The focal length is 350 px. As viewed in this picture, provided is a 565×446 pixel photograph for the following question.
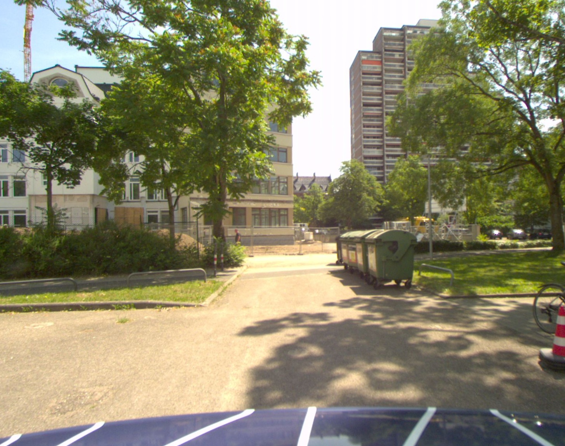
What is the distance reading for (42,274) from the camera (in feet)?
39.5

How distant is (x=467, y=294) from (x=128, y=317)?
272 inches

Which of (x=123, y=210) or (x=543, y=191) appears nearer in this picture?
(x=543, y=191)

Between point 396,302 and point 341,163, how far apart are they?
49354 mm

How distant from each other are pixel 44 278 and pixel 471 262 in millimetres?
16050

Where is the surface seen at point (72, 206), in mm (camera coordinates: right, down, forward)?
(-23513, -1783, 42685)

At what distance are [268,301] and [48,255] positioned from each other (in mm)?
8104

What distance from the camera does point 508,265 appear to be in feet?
41.4

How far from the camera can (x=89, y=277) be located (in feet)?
42.1

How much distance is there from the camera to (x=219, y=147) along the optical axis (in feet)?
38.7

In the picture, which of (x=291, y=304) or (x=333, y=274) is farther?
(x=333, y=274)

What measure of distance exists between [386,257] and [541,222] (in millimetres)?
54892

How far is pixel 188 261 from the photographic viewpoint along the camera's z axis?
48.1ft

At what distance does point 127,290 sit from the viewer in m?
9.24

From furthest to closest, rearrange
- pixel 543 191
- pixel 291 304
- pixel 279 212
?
pixel 279 212, pixel 543 191, pixel 291 304

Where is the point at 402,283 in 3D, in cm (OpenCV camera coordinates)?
(290, 144, 818)

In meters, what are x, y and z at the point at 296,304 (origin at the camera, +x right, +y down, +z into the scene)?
(0.34, 1.76, 7.59)

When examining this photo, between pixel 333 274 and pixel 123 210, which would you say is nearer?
pixel 333 274

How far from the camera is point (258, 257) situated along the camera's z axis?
23.1 meters

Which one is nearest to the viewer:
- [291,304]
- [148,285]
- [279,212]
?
[291,304]

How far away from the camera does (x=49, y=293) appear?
389 inches

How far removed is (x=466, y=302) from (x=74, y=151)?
46.3ft

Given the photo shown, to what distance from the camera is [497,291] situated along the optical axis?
25.0ft
